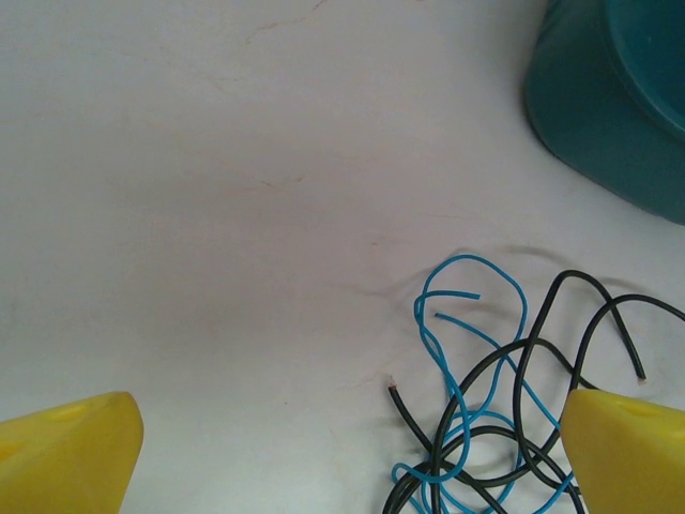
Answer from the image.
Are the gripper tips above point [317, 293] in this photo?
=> no
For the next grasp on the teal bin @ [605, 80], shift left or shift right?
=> right
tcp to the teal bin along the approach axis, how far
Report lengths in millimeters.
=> 109 mm
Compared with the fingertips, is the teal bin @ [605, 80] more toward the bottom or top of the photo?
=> top
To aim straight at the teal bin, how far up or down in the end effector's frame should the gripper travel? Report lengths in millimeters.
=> 63 mm up
